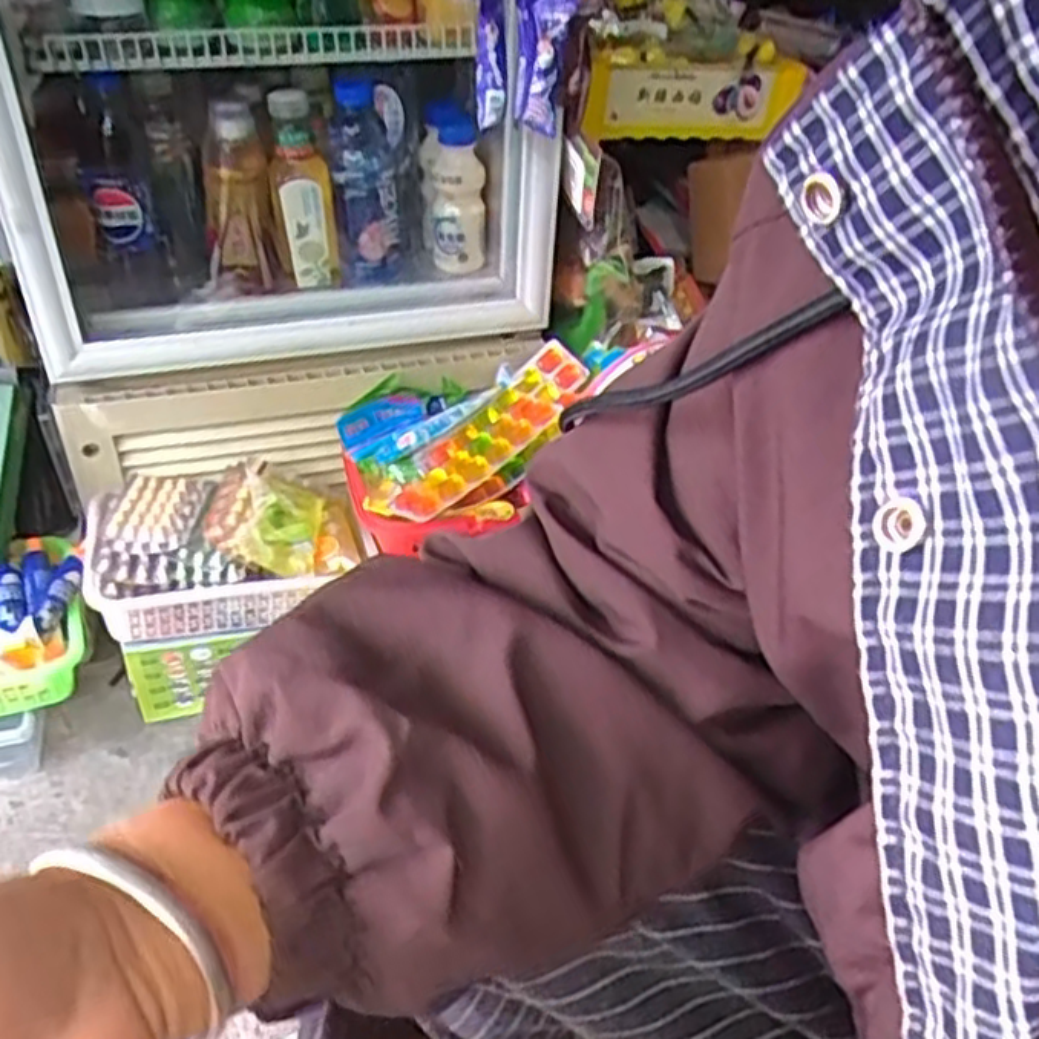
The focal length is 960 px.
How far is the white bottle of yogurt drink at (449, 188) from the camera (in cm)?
107.7
